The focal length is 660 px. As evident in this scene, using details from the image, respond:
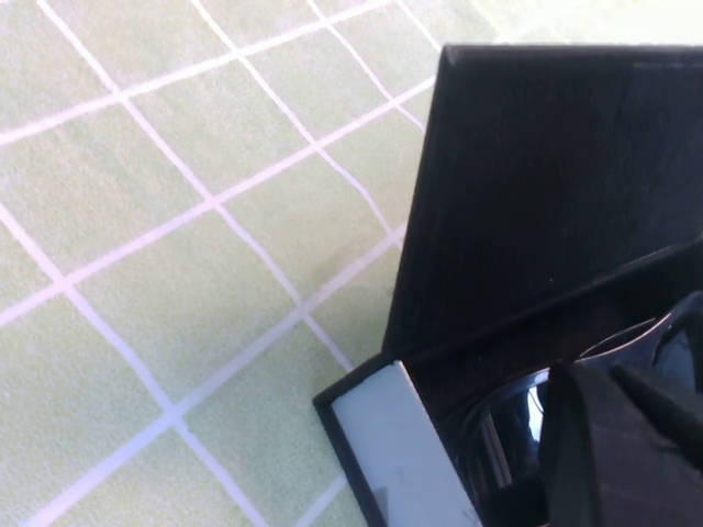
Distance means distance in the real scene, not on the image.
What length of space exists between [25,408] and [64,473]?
0.015 meters

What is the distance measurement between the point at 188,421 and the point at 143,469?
0.047 feet

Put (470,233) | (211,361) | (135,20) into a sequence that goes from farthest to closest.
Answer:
(135,20) > (211,361) > (470,233)

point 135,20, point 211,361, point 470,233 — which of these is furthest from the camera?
point 135,20

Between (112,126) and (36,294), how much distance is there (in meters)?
0.054

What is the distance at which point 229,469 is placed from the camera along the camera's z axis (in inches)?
6.00

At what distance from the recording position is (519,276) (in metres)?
0.159

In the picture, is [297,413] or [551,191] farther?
[297,413]

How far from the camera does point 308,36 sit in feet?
0.779

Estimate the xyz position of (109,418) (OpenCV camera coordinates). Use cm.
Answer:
(-5.1, 3.2, 14.4)

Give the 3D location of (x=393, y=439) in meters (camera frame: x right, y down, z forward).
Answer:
(0.011, 0.039, 0.153)

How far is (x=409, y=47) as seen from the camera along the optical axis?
0.266m

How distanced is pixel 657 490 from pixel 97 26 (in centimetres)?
18.6

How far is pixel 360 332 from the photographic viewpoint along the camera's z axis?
0.190 meters

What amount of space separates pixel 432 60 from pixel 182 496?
0.197 metres

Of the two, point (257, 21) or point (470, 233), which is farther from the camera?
point (257, 21)

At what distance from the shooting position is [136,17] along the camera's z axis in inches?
7.93

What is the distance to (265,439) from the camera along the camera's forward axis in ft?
0.525

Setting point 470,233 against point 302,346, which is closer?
point 470,233

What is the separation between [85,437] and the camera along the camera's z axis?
14.0 cm

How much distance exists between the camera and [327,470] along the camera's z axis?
16.5 cm

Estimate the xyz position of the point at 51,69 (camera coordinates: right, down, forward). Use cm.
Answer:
(-7.9, -5.4, 17.8)

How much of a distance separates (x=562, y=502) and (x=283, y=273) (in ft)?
0.417
